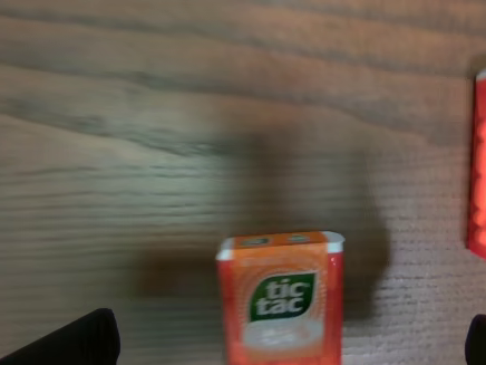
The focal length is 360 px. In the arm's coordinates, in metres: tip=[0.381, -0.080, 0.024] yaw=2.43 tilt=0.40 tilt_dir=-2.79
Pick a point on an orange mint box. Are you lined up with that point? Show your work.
Orange mint box: pixel (278, 268)
Where the gripper would land: (277, 309)
Gap right in the picture ≈ 0.000 m
Gap up in the picture ≈ 0.013 m
Picture right, in the arm's axes = (cos(yaw), sin(yaw)) = (cos(2.43), sin(2.43)) = (-0.757, 0.653)
Picture up, in the arm's axes = (-sin(yaw), cos(yaw)) = (-0.653, -0.757)
Move = gap right × picture right + gap up × picture up = 0.000 × (-0.757, 0.653) + 0.013 × (-0.653, -0.757) = (-0.008, -0.010) m
Goal = tip + move = (0.381, -0.080) + (-0.008, -0.010) = (0.373, -0.090) m
Distance to move = √((-0.008)² + (-0.010)²) = 0.013 m
Lined up (within 0.02 m)? 0.013 < 0.02, so yes
